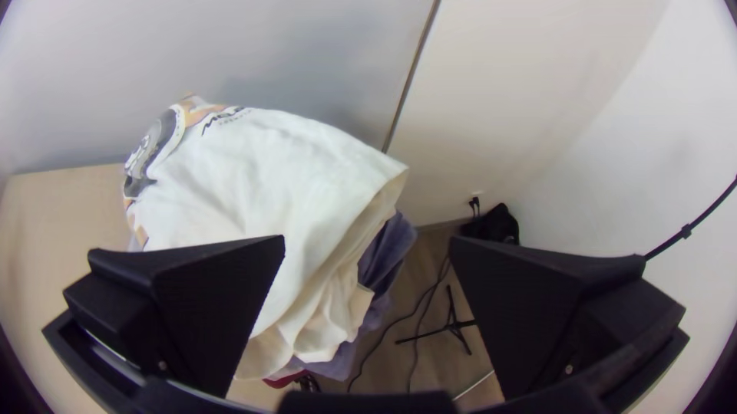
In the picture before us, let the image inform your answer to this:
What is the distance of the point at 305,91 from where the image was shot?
502 millimetres

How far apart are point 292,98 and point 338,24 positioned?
7.08 inches

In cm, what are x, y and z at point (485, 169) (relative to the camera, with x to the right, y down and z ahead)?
(45.6, -2.6, 96.7)

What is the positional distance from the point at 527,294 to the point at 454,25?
1.686 ft

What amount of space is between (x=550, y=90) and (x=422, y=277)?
109.5 centimetres

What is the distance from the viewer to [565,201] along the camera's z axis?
3.503 feet

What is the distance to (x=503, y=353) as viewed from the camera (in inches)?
2.38

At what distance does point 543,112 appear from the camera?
738mm

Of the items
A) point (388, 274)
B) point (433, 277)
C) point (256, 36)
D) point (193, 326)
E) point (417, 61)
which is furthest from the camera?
point (433, 277)

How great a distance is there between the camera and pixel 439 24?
0.428m

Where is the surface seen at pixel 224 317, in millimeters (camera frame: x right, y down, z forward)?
(-40, 39, 58)

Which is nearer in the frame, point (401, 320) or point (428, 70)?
point (428, 70)

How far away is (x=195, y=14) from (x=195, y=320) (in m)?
0.456

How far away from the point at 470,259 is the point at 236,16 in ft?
1.490

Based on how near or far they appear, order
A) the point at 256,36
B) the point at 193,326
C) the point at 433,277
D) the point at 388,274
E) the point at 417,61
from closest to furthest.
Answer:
1. the point at 193,326
2. the point at 388,274
3. the point at 256,36
4. the point at 417,61
5. the point at 433,277

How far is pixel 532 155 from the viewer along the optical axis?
971 millimetres

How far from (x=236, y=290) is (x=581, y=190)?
1.396m

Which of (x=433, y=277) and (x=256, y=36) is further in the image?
(x=433, y=277)

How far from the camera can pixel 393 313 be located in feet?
3.914

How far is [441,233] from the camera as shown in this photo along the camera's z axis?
58.62 inches

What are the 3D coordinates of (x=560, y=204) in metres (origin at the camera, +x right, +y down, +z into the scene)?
(0.989, 0.148, 1.095)

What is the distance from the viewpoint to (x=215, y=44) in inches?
14.05

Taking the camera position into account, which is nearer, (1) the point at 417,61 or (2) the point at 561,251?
(1) the point at 417,61
